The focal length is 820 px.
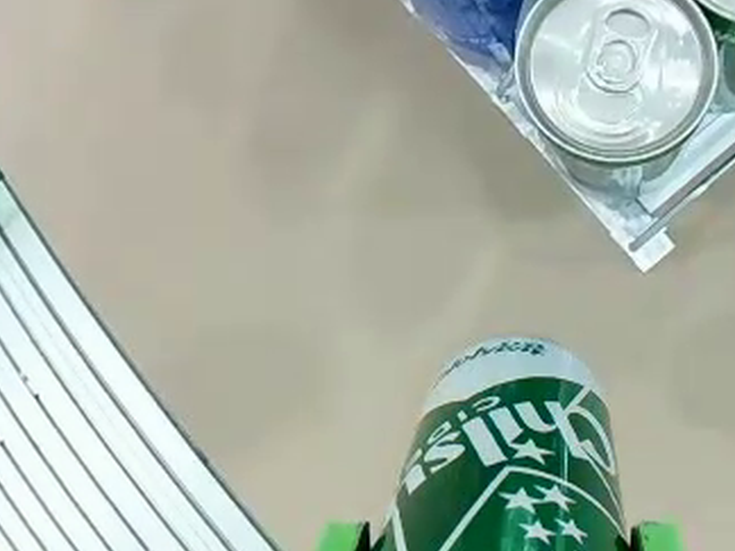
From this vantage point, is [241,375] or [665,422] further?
[241,375]

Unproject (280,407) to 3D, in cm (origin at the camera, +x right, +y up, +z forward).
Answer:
(-4.2, -6.2, 38.6)

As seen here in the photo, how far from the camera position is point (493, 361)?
0.607 ft

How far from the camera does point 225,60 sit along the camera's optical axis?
0.391m

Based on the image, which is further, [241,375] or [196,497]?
[196,497]

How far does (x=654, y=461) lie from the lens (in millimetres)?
331

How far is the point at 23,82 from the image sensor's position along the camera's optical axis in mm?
432

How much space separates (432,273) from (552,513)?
242mm

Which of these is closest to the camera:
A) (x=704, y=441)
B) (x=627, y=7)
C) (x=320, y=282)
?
(x=627, y=7)

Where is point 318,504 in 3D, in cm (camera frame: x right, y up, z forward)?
(-2.5, -10.9, 38.2)

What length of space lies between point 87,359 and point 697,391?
430 mm

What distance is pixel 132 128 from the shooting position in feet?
1.340

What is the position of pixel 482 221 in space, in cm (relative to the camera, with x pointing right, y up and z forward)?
(4.9, 2.4, 35.3)

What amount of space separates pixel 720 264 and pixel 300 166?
7.62 inches

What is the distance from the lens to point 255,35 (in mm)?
385

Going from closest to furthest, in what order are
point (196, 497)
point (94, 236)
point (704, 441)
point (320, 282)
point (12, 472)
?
point (704, 441) < point (320, 282) < point (94, 236) < point (196, 497) < point (12, 472)

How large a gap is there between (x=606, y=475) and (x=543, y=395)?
0.023 meters

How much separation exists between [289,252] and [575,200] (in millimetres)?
133

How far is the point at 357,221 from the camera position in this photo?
0.371m

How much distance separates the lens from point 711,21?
19.5 cm

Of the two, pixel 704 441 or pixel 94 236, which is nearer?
pixel 704 441

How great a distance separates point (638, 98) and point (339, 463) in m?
0.240

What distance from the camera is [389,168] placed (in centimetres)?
36.6
